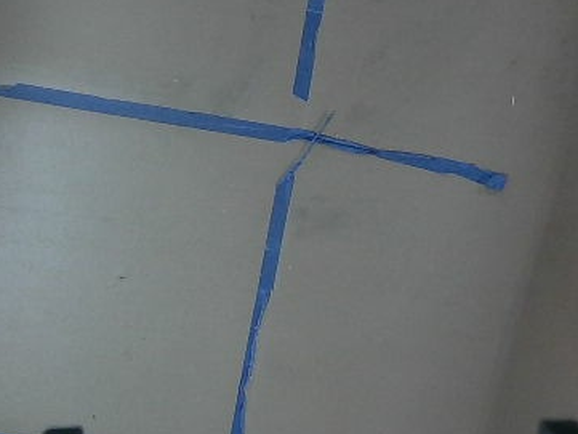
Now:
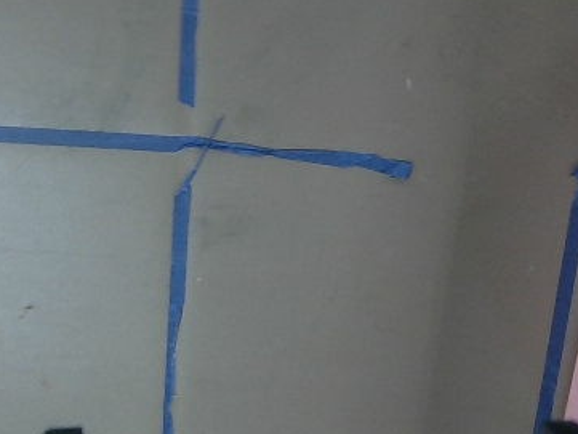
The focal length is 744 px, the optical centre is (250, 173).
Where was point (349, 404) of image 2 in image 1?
[417, 402]
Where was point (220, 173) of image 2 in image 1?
[323, 167]
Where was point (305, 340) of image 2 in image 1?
[382, 335]
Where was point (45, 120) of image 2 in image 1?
[163, 99]
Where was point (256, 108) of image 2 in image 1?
[366, 108]
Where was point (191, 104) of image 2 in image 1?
[304, 99]
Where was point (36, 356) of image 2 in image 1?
[121, 326]
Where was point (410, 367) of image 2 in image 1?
[479, 371]
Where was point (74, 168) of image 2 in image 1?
[184, 148]
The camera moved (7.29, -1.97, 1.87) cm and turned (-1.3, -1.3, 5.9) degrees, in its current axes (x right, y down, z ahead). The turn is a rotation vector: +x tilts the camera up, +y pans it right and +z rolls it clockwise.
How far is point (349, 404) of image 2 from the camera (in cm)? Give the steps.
Match in image 1: (417, 402)
Lens distortion: small
Corrected for the turn = (417, 402) rotated by (1.3, 1.3, -5.9) degrees = (455, 366)
Shift in x = 455 - 349 = 106 px
Pixels from centre = 455 - 250 = 205 px
Depth = (focal length * move right - pixels from centre * move ahead) / shift = (744 * 7.29 - 205 * 1.87) / 106 = (5423.76 - 383.35) / 106 = 5040.41 / 106 = 47.6 cm
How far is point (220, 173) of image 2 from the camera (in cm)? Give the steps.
Match in image 1: (323, 167)
Lens distortion: small
Corrected for the turn = (323, 167) rotated by (1.3, 1.3, -5.9) degrees = (338, 142)
Shift in x = 338 - 220 = 118 px
Pixels from centre = 338 - 250 = 88 px
Depth = (focal length * move right - pixels from centre * move ahead) / shift = (744 * 7.29 - 88 * 1.87) / 118 = (5423.76 - 164.56) / 118 = 5259.2 / 118 = 44.6 cm
